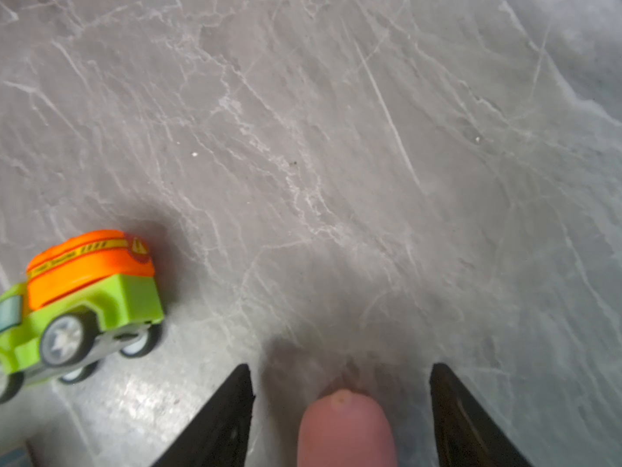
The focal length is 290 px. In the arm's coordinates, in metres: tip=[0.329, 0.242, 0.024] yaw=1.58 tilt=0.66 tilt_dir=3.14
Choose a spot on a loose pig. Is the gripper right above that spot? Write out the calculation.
Loose pig: at (344, 434)
Spot straight below the gripper: (343, 370)
Offset right in the picture ≈ 0.000 m
Offset up in the picture ≈ -0.009 m
Picture right, in the arm's axes = (cos(yaw), sin(yaw)) = (cos(1.58), sin(1.58)) = (-0.009, 1.000)
Picture up, in the arm's axes = (-sin(yaw), cos(yaw)) = (-1.000, -0.009)
Move = offset right * picture right + offset up * picture up = 0.000 * (-0.009, 1.000) + (-0.009) * (-1.000, -0.009) = (0.009, 0.000) m
Goal = tip + move = (0.329, 0.242) + (0.009, 0.000) = (0.338, 0.242) m
Distance to move = sqrt(0.009^2 + 0.000^2) = 0.009 m
Lined up (within 0.02 m)? 0.009 < 0.02, so yes
